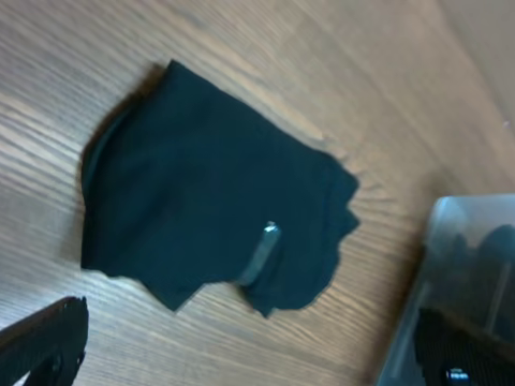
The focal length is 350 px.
In reality, the black garment at (196,173) is 15.3 centimeters wide.
